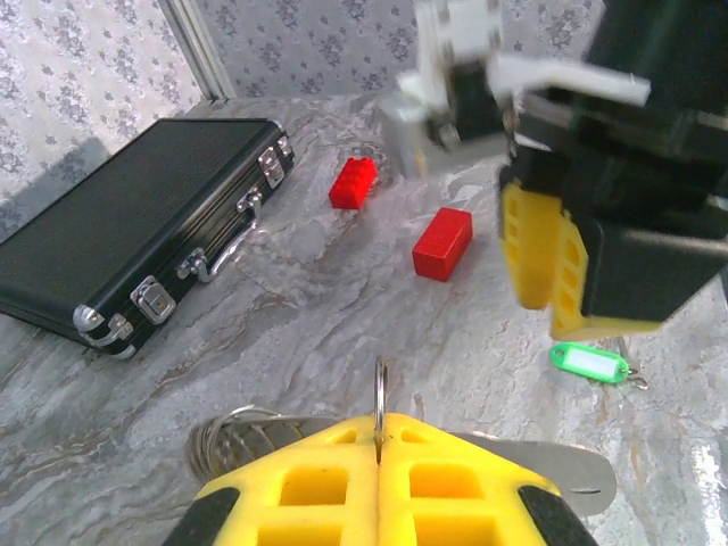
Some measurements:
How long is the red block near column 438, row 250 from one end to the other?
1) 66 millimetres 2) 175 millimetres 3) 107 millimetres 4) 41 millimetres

1)

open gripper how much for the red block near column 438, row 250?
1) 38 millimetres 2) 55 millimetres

1)

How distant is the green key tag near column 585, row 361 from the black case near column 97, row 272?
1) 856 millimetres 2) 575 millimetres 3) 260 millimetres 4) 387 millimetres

4)

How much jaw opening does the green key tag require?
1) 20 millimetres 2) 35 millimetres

1)

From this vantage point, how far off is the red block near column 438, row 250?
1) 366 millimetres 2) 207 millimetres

1)

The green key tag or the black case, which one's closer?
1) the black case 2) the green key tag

2)

